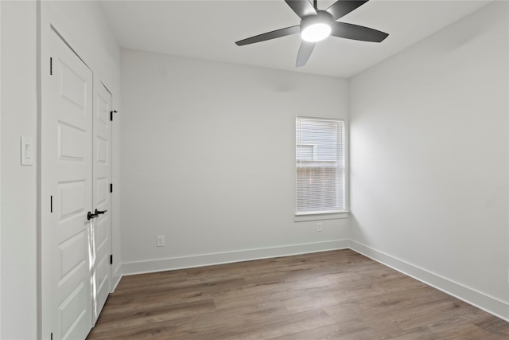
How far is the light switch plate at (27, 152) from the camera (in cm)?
111.1
